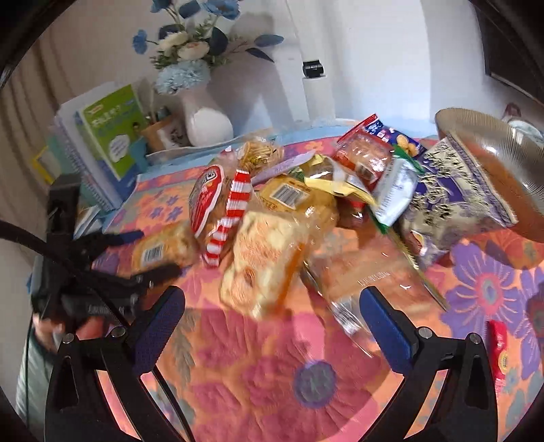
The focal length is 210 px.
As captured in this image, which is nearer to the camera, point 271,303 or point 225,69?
point 271,303

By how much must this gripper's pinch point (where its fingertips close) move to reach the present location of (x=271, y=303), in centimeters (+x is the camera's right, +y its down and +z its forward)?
(0.0, 1.4, 0.1)

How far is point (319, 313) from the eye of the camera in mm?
147

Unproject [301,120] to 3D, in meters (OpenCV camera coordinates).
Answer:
(0.068, -0.232, 0.408)

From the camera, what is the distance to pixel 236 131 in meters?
0.450

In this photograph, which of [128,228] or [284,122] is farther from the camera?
[284,122]

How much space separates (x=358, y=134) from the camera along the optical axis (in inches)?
8.27

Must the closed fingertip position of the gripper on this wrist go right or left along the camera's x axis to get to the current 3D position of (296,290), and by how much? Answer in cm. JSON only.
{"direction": "right", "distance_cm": 2.1}

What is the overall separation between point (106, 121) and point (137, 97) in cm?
12.5

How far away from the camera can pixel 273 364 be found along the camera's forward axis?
0.419ft

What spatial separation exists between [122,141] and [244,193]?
0.419 meters

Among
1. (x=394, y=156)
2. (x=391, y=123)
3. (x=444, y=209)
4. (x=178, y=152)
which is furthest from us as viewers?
(x=178, y=152)

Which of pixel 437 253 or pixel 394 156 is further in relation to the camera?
pixel 394 156

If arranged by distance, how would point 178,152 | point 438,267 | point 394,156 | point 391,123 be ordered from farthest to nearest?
1. point 178,152
2. point 391,123
3. point 394,156
4. point 438,267

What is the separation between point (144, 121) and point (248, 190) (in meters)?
0.481

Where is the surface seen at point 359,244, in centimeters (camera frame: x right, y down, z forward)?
(8.2, 1.6, 17.8)

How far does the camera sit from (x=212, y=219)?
6.98 inches

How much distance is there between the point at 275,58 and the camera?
309 millimetres

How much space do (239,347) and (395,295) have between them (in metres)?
0.119

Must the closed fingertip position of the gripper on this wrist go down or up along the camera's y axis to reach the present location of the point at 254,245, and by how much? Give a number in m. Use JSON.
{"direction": "up", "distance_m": 0.024}

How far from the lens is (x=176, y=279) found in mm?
205

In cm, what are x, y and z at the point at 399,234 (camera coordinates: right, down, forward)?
(11.6, 0.7, 16.0)

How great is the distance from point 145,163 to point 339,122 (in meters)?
0.463

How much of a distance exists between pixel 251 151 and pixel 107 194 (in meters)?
0.378

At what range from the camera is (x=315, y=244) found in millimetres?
179

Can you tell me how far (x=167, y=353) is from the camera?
0.148 meters

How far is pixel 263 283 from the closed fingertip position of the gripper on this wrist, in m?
0.006
